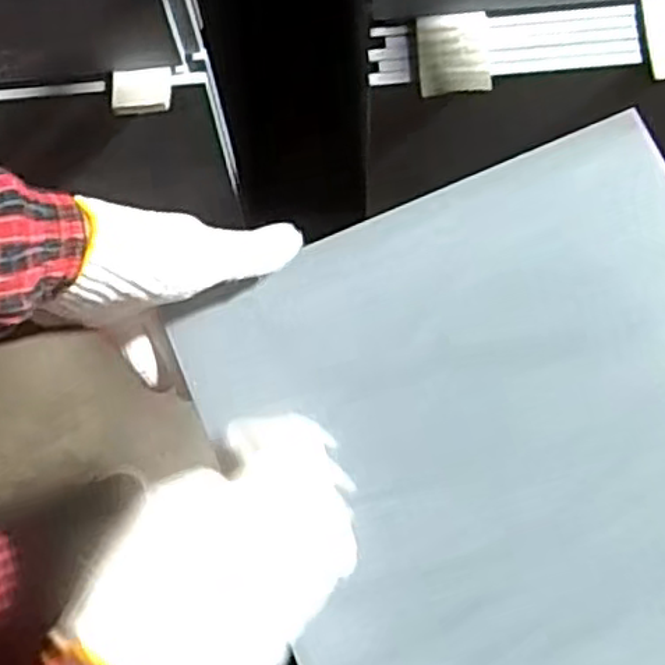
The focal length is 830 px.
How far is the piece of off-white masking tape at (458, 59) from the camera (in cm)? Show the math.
Endpoints: (453, 14), (453, 93)
True size ≈ 6.4 cm
Size in the image = 93 − 14 = 79 px
Depth = focal length × true size ÷ size in the image = 830 × 6.4 ÷ 79 = 67.2 cm
